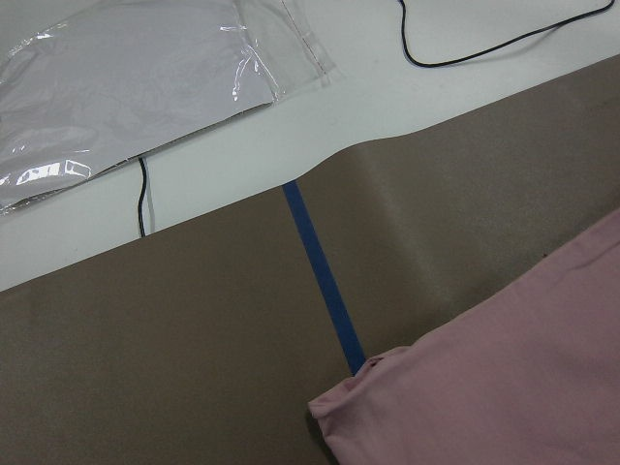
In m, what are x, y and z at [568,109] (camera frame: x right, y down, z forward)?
(0.172, -0.084, 0.300)

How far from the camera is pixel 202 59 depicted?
55.5cm

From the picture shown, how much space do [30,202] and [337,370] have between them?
431 mm

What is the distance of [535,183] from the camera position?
27.8 centimetres

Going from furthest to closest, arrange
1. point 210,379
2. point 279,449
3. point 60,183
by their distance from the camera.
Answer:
point 60,183 > point 210,379 > point 279,449

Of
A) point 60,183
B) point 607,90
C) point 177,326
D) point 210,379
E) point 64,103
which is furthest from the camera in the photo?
point 64,103

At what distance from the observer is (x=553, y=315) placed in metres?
0.24

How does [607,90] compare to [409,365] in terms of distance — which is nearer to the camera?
[409,365]

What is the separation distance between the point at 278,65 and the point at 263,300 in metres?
0.35

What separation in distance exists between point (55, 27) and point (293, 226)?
576 mm

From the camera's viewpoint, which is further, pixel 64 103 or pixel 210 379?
pixel 64 103

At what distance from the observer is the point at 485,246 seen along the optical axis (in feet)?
0.86

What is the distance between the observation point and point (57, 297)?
0.999ft

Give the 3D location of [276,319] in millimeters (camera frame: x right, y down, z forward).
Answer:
(-20, 50, 266)

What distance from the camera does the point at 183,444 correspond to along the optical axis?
0.24 m

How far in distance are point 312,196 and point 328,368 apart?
115mm

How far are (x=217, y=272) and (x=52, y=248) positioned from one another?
0.879 feet

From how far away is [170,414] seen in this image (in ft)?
0.82

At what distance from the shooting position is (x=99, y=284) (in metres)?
0.30

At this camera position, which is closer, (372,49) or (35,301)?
(35,301)

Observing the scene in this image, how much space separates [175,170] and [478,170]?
0.32 meters

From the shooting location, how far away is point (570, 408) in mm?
215

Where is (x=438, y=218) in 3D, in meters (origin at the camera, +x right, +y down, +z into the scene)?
(0.079, -0.010, 0.278)
